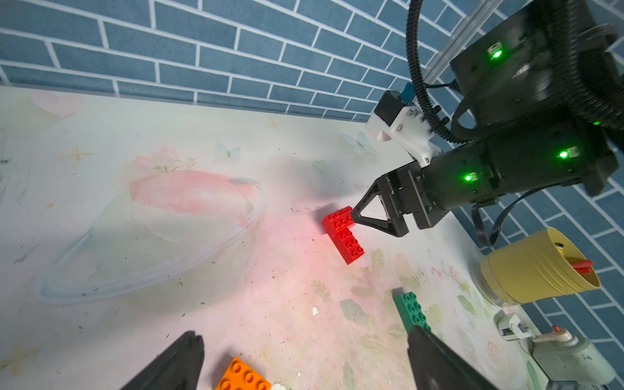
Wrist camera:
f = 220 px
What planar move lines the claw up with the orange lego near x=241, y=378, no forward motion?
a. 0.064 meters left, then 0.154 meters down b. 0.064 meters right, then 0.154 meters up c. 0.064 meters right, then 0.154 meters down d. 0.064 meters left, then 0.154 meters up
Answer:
a.
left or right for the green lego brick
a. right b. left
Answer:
a.
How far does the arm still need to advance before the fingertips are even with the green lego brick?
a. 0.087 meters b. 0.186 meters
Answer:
b.
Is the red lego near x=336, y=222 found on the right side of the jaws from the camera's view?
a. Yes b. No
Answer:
a.
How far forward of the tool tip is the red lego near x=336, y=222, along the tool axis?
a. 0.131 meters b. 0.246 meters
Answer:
b.
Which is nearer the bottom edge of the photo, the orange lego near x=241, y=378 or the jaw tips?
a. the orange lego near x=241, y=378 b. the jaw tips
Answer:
a.
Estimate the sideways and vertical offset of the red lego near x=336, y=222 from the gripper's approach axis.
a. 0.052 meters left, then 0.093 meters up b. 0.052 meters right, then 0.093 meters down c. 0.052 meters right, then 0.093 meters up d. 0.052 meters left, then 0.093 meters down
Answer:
b.
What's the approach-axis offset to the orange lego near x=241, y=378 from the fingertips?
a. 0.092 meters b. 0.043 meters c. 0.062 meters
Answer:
c.
